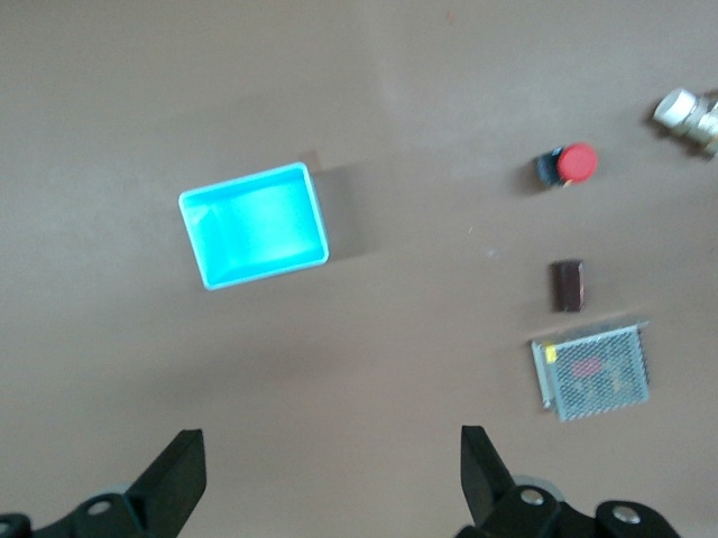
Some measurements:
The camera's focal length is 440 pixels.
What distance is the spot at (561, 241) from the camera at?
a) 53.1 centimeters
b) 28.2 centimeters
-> a) 53.1 centimeters
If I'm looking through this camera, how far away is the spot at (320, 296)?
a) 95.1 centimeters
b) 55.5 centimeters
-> b) 55.5 centimeters
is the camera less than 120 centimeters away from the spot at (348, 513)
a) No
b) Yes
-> b) Yes
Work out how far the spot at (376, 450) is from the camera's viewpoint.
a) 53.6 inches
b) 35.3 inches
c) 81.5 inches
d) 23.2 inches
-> d) 23.2 inches
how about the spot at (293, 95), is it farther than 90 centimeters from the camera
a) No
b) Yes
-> a) No
